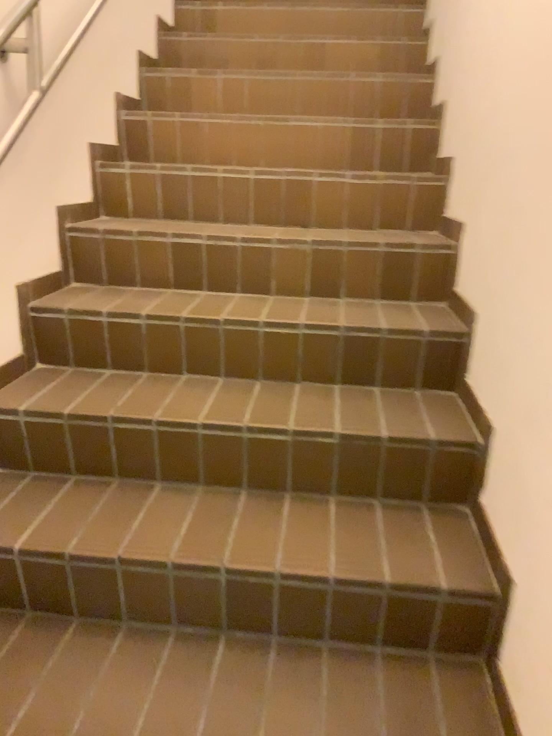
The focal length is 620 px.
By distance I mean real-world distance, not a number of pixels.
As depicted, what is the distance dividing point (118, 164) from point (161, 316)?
2.40ft

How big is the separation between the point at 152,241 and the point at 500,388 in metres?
1.09

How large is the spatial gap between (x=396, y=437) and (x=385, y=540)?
225 mm

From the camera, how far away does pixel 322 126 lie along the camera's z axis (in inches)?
90.9

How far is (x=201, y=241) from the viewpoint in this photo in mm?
1857

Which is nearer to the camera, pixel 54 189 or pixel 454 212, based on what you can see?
pixel 54 189

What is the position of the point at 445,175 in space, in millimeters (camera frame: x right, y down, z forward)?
(582, -629, 2098)

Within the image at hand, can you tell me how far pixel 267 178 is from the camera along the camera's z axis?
2029 millimetres

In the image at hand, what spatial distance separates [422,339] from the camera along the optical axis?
156cm

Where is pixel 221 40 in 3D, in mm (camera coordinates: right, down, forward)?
(-231, -1378, 2654)

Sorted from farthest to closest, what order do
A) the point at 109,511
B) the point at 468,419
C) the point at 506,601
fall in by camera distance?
the point at 468,419 → the point at 109,511 → the point at 506,601

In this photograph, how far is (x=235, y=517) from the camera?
137 cm

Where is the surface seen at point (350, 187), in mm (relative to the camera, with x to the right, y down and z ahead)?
(251, -572, 2035)

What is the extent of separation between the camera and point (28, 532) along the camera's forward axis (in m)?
1.30

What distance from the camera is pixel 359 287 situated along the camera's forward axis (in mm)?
1831

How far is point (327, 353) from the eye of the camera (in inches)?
63.1

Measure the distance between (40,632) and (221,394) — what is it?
664 mm

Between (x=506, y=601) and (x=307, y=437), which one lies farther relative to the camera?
(x=307, y=437)

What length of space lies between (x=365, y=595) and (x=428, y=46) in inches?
90.4

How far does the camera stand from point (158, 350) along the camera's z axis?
1659mm

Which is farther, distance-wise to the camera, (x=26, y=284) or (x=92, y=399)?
(x=26, y=284)

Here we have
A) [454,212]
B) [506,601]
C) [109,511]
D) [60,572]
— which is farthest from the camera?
[454,212]

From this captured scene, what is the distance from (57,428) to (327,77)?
71.6 inches
